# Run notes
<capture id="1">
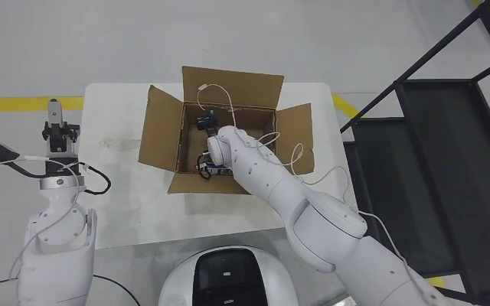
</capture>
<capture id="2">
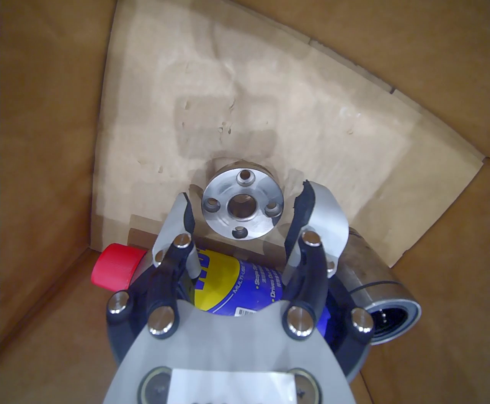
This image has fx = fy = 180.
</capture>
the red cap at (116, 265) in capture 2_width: 2.7 cm
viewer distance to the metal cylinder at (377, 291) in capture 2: 9.7 cm
